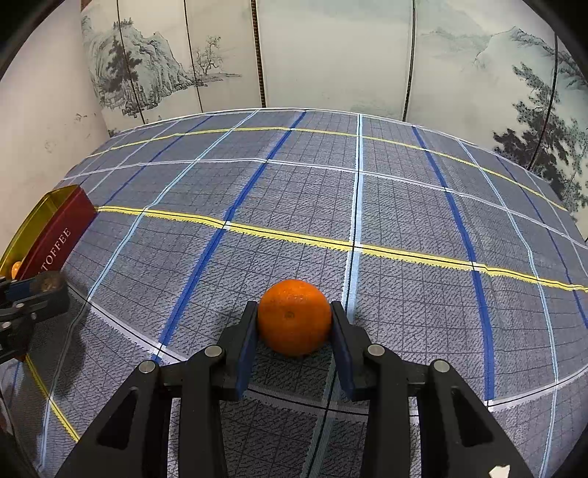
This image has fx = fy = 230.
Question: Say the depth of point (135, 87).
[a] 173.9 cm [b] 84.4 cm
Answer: b

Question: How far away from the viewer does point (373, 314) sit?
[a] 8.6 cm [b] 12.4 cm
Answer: b

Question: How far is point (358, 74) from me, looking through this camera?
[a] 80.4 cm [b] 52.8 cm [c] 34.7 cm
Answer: b

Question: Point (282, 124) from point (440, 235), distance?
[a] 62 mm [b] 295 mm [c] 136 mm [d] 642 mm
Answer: b

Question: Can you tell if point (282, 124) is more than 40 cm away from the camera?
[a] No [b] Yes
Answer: a

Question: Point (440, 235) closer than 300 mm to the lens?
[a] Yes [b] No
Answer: a

